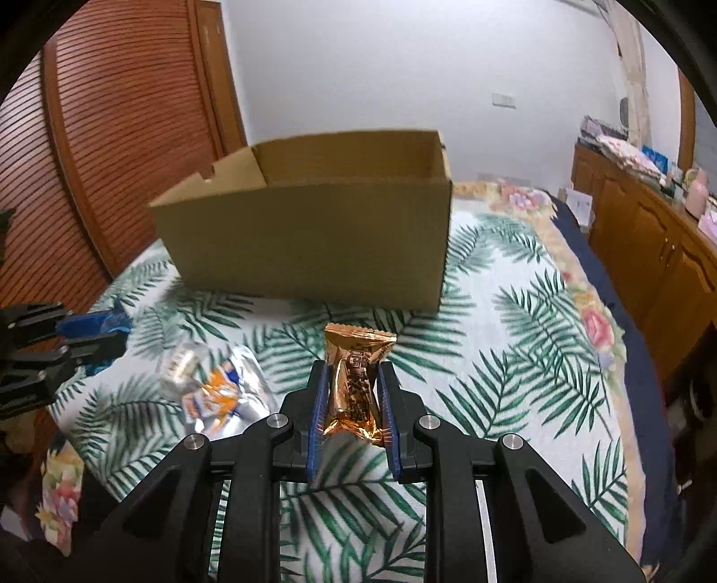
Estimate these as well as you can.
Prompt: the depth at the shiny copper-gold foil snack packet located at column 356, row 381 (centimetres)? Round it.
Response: Depth: 11cm.

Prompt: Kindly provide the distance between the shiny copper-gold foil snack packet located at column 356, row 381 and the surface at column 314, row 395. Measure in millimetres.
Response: Approximately 22mm.

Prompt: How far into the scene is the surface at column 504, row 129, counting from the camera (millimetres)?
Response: Roughly 1433mm from the viewpoint.

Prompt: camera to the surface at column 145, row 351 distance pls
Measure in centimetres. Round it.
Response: Somewhere near 24cm.

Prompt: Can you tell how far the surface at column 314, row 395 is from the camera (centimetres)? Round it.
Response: It's about 9cm away.

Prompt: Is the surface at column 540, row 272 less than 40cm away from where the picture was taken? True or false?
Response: true

